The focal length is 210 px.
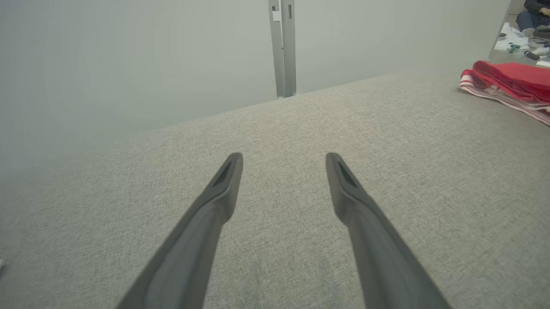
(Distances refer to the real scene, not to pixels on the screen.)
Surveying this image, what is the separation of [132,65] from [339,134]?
0.543 metres

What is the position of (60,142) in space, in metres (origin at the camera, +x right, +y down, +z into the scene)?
(-0.581, -0.016, 0.544)

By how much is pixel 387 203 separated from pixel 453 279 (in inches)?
2.55

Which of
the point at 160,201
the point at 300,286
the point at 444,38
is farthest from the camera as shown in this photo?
the point at 444,38

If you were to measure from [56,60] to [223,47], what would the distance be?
1.277ft

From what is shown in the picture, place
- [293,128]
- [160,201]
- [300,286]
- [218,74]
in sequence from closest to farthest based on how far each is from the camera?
[300,286], [160,201], [293,128], [218,74]

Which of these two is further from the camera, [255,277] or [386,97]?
[386,97]

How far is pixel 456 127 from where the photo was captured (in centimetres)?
25.7

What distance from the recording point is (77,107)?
0.518m

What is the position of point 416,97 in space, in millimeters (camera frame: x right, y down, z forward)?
(228, -82, 332)

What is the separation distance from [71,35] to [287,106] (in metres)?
0.515

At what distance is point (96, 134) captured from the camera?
0.568 metres

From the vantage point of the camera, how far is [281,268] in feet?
0.476

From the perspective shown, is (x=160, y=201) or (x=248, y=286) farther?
(x=160, y=201)

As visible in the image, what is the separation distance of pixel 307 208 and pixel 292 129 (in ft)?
0.424

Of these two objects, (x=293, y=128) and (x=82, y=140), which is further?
(x=82, y=140)

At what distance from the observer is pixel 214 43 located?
0.560 m

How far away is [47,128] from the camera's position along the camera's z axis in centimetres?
51.5

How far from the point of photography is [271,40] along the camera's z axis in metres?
0.613

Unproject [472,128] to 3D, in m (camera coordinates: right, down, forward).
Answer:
(0.246, -0.025, 0.251)

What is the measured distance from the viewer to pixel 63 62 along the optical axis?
1.511 ft

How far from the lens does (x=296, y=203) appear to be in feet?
0.608

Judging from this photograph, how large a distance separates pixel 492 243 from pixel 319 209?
0.128 metres
